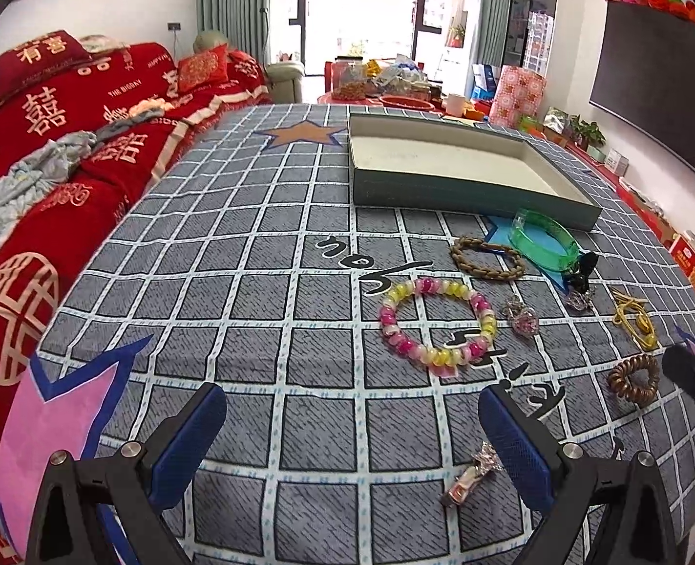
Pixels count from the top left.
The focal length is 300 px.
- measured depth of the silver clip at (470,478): 104 mm
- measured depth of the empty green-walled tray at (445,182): 239 mm
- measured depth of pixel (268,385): 139 mm
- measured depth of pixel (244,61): 1709 mm
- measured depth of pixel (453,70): 3251 mm
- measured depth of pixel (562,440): 116 mm
